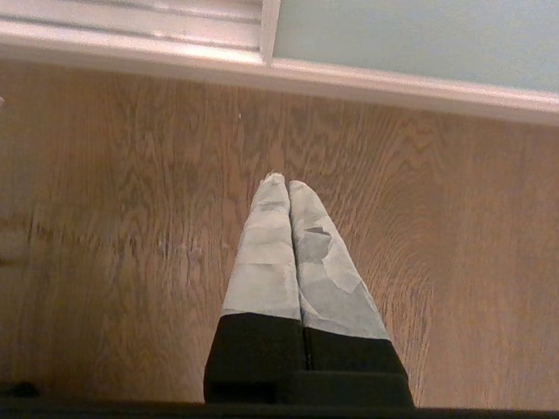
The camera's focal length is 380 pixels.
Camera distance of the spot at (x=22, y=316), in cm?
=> 57.9 cm
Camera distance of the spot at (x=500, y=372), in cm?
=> 66.7 cm
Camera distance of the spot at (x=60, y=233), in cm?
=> 59.0 cm
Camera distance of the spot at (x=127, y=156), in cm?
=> 60.7 cm
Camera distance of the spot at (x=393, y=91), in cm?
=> 60.1 cm
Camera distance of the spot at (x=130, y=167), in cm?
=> 60.7 cm
